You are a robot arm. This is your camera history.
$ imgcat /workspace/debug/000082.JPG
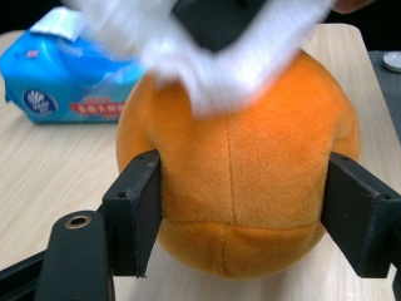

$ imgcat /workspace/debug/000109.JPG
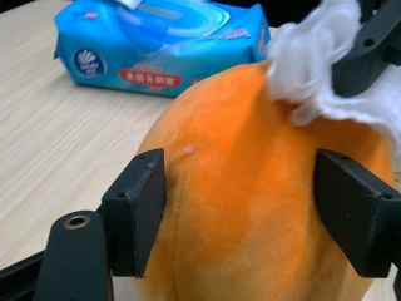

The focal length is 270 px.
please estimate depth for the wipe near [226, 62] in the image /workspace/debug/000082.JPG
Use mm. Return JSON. {"result_mm": 88}
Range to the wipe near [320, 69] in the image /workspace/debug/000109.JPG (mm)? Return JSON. {"result_mm": 79}
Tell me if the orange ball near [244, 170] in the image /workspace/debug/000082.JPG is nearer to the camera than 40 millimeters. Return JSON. {"result": false}
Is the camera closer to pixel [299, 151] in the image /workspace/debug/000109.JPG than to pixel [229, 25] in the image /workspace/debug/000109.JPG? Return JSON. {"result": true}
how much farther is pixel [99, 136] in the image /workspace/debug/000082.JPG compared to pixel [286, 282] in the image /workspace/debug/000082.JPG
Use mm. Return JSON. {"result_mm": 115}
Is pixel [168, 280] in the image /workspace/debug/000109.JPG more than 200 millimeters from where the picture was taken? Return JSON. {"result": false}
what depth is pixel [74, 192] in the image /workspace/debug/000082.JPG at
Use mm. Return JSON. {"result_mm": 223}
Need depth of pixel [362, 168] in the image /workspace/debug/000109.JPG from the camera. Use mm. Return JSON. {"result_mm": 76}
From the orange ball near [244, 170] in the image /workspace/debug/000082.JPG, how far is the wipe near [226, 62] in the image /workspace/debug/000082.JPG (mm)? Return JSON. {"result_mm": 36}
